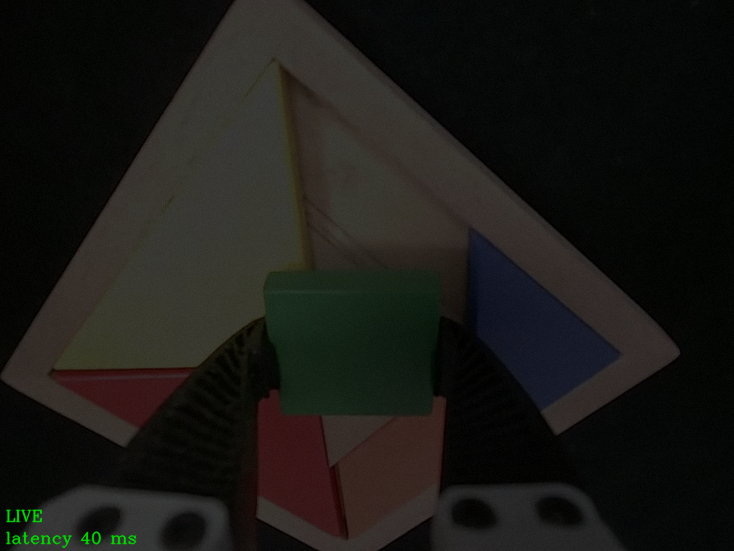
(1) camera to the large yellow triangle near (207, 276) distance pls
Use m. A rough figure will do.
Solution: 0.12
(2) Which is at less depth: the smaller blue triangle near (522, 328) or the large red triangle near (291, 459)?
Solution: smaller blue triangle
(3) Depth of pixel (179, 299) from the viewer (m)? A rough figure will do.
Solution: 0.12
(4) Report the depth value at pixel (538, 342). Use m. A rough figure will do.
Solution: 0.13
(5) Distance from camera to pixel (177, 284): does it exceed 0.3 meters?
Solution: no
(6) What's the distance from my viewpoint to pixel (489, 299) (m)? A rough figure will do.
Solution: 0.12
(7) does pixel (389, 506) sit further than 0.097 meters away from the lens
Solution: yes
